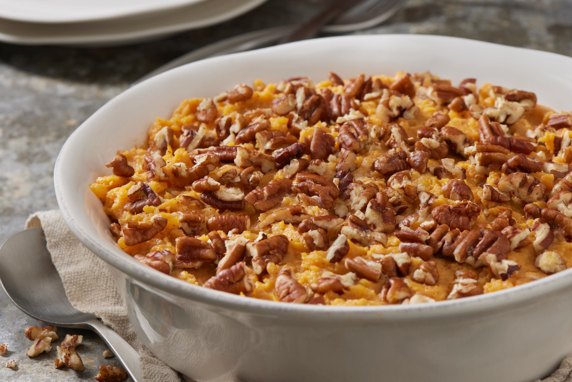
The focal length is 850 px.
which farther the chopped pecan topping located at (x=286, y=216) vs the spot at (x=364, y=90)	The spot at (x=364, y=90).
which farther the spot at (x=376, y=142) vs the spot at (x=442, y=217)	The spot at (x=376, y=142).
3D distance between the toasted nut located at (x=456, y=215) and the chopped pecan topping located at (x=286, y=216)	68 millimeters.
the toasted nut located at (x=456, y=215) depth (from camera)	340 millimeters.
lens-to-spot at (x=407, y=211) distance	355 millimeters.
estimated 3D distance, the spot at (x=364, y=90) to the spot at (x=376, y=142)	47 millimeters.
